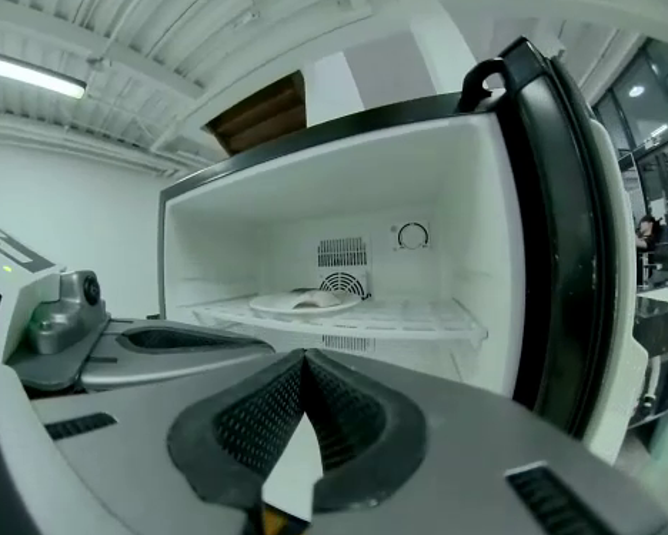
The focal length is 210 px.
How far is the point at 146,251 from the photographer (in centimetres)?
329.6

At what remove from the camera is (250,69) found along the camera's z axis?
1672 millimetres

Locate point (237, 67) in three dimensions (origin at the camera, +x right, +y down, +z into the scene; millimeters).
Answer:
(-1048, -2312, 1727)

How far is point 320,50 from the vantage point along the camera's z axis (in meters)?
1.57

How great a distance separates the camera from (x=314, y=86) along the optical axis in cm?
177.4

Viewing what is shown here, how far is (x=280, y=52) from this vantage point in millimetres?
1530

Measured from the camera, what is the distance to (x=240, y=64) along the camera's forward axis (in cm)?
171.1

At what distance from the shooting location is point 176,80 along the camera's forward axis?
1.64 m

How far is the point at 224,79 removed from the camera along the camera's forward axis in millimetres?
1813

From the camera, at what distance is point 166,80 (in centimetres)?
154.0
